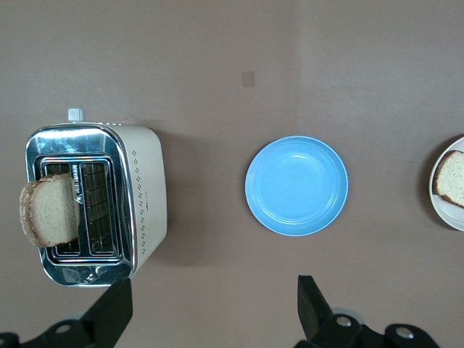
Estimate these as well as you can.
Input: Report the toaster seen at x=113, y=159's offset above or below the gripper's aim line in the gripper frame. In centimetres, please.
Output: 6.6cm up
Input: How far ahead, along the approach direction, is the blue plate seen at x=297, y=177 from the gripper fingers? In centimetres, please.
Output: 39.7cm
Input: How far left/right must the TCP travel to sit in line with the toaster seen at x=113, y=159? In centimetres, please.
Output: 16.0cm left
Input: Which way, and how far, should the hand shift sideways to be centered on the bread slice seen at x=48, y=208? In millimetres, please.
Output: 245mm left
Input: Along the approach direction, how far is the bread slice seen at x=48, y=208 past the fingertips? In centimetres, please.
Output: 21.9cm
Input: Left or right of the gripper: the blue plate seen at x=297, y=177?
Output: right
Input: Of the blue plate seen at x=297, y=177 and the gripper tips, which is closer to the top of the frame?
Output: the blue plate seen at x=297, y=177
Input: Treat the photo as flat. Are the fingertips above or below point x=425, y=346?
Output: above
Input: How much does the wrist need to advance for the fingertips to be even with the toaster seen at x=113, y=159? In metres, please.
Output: 0.236m
